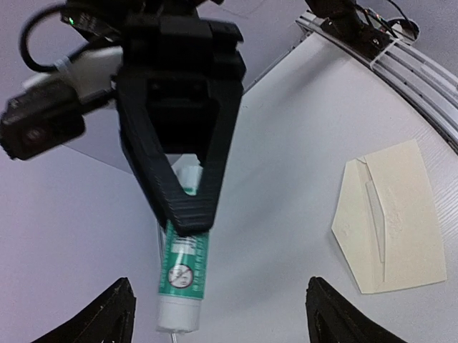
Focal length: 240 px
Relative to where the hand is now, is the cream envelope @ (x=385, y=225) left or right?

Right

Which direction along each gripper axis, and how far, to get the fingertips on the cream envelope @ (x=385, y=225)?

Right 9.5 in, down 4.6 in, forward 6.8 in

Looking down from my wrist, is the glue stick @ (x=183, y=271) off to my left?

Yes

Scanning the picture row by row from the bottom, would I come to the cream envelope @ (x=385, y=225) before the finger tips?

No

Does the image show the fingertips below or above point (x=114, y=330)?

Above

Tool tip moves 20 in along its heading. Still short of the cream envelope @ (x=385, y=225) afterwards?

No

